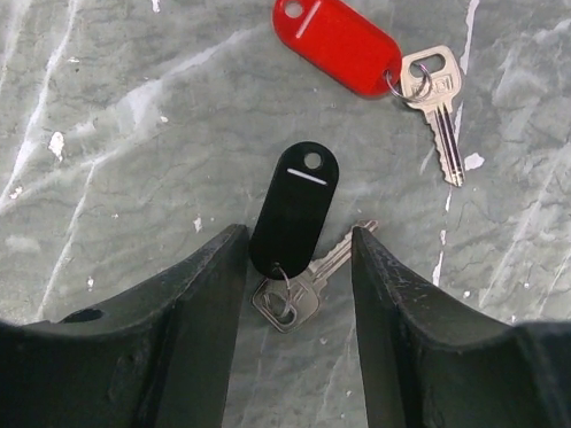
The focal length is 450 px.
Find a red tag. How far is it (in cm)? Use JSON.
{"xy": [316, 25], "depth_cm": 14.8}
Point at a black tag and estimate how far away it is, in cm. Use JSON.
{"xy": [303, 183], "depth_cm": 15.0}
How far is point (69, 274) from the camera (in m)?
0.141
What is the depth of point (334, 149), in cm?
15.9
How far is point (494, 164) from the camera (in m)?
0.177
